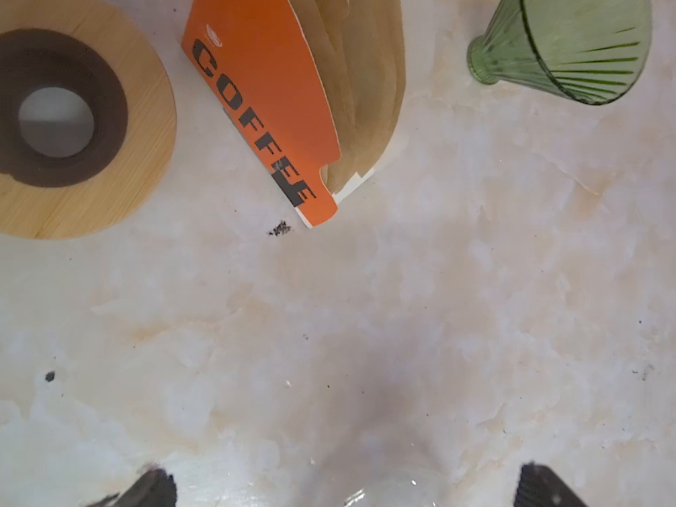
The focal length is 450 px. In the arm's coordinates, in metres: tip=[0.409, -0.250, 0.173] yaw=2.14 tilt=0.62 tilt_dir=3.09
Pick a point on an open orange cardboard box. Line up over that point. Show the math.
Open orange cardboard box: at (262, 68)
Where the gripper would land: (222, 354)
Error right in the image ≈ 0.005 m
Error up in the image ≈ 0.117 m
Image right, in the arm's axes = (cos(yaw), sin(yaw)) = (cos(2.14), sin(2.14)) = (-0.539, 0.842)
Image up, in the arm's axes = (-sin(yaw), cos(yaw)) = (-0.842, -0.539)
Move = error right * image right + error up * image up = 0.005 * (-0.539, 0.842) + 0.117 * (-0.842, -0.539) = (-0.101, -0.059) m
Target = tip + move = (0.409, -0.250) + (-0.101, -0.059) = (0.308, -0.309) m
Distance to move = sqrt((-0.101)^2 + (-0.059)^2) = 0.117 m
Lined up before the move (within 0.02 m)? 0.117 >= 0.02, so no
